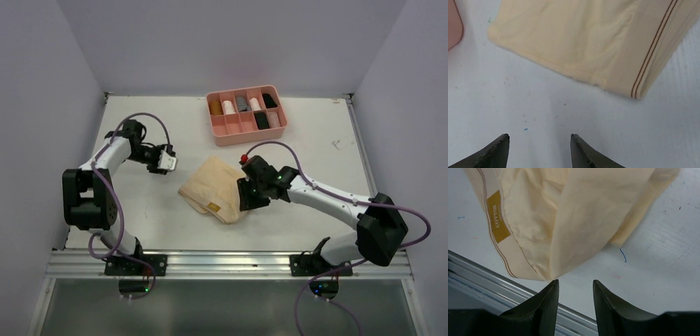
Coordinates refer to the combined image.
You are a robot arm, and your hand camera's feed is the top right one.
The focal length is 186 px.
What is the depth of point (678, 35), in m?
0.176
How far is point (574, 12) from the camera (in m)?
0.211
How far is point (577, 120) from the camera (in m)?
0.217
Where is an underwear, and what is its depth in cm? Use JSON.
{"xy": [586, 38], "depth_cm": 20.8}
